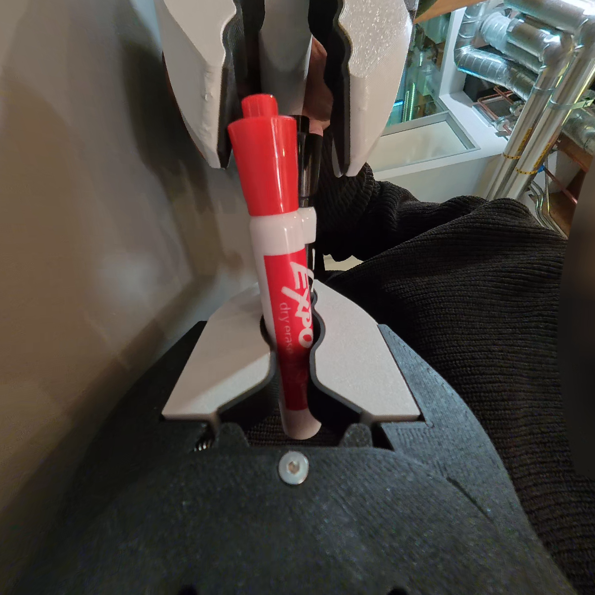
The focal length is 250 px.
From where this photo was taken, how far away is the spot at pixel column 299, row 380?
The depth is 9.5 cm.

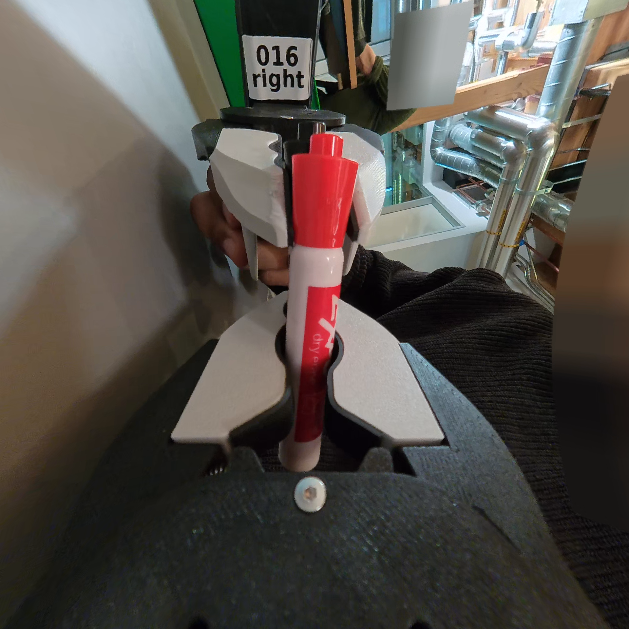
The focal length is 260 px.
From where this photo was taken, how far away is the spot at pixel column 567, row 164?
The depth is 245.4 cm.

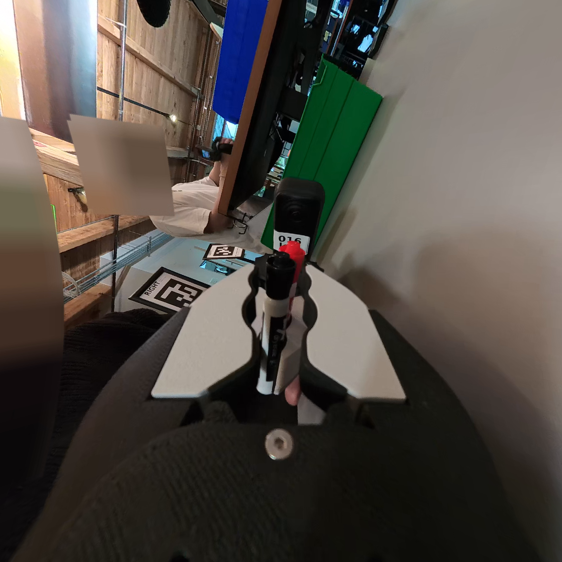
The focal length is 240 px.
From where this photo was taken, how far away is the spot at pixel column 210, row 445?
The depth is 5.0 cm.

